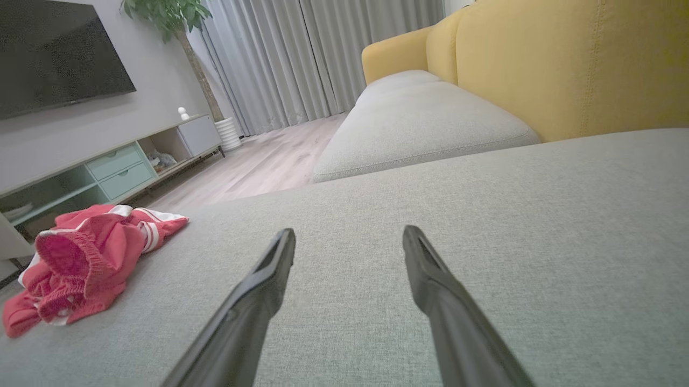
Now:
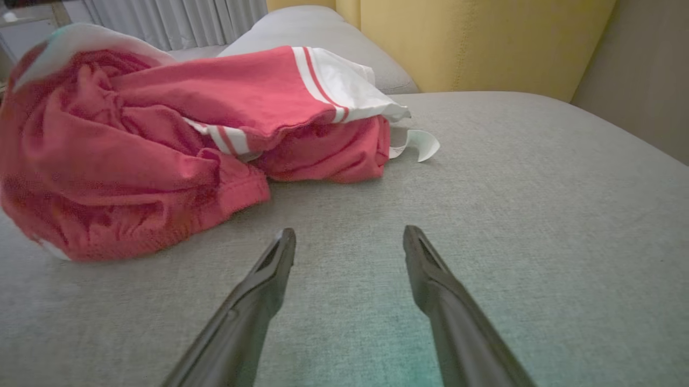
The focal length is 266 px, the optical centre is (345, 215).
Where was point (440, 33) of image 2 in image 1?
[559, 82]
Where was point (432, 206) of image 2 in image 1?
[608, 260]
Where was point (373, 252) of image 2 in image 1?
[558, 304]
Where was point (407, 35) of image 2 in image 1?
[517, 86]
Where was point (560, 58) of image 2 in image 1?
out of view
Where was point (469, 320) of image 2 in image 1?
on the gripper
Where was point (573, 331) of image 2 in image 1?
out of view
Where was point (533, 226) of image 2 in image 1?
out of view
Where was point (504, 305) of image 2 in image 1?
out of view
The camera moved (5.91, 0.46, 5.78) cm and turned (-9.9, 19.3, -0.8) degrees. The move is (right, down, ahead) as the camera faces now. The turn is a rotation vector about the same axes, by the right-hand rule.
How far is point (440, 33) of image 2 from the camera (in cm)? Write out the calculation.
Same point in image 1: (559, 82)
Lens distortion: too large to triangulate
Depth ~ 52.5 cm
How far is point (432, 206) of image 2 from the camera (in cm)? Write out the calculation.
Same point in image 1: (608, 260)
Lens distortion: too large to triangulate
Depth ~ 19.3 cm
